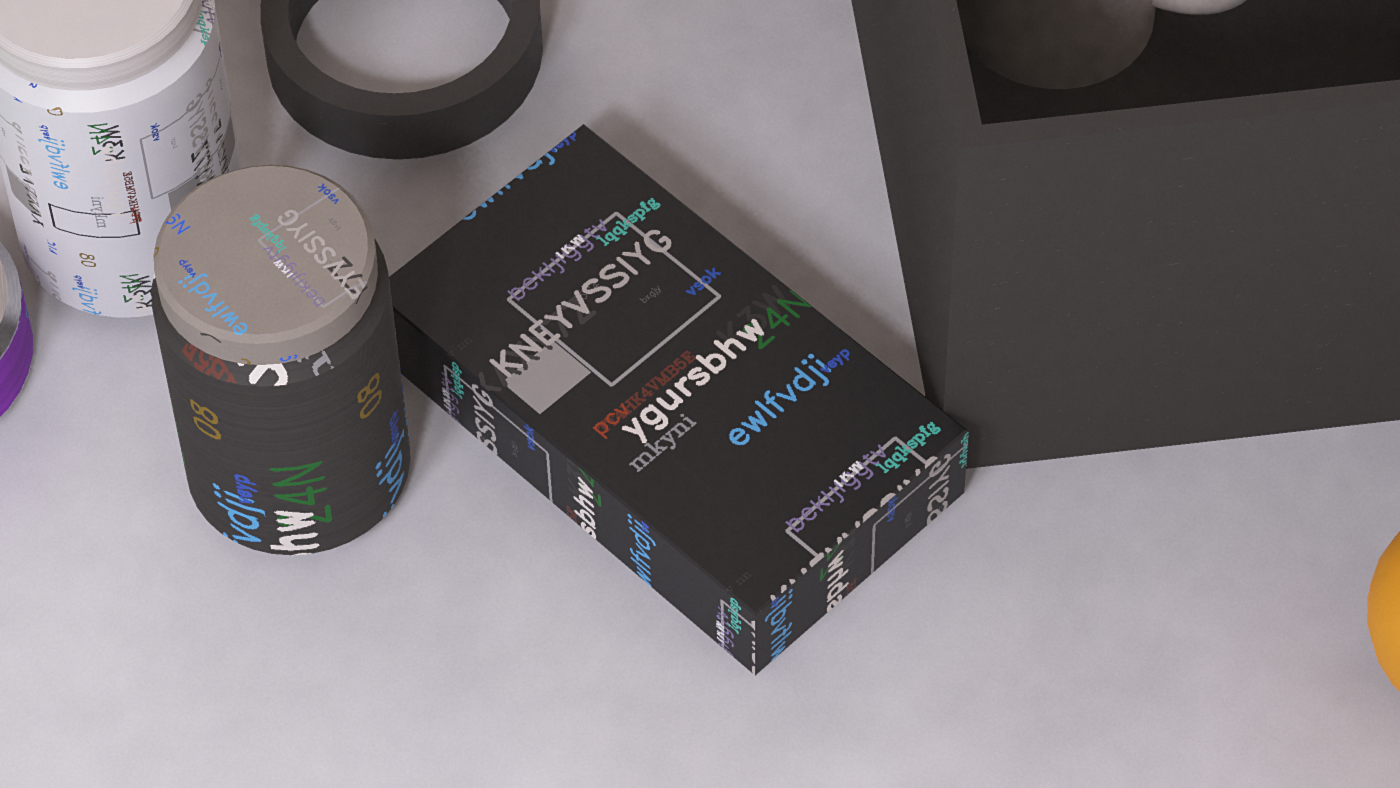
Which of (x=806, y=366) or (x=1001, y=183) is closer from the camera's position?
(x=1001, y=183)

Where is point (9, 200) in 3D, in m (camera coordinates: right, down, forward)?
(-0.225, -0.063, 1.397)

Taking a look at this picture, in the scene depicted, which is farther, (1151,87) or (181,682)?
(1151,87)

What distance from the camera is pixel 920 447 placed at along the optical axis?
4.389 feet

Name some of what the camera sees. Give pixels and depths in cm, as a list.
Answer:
- jar (281, 359): 127.1 cm

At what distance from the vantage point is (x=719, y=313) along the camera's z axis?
4.486 feet

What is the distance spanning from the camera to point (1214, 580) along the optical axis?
1.353 meters

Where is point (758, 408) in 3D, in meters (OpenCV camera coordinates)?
(0.018, 0.005, 1.347)

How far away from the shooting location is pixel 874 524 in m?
1.331

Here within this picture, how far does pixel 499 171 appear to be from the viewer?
1447mm

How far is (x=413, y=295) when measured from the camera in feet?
4.504

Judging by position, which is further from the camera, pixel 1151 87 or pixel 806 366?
pixel 1151 87

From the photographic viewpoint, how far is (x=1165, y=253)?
1.292 meters

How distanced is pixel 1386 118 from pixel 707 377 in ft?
0.772

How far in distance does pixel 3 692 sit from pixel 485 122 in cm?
26.1

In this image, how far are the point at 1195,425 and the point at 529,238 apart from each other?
22.2cm

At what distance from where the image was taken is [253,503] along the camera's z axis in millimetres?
1333

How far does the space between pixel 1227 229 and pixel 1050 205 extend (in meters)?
0.059
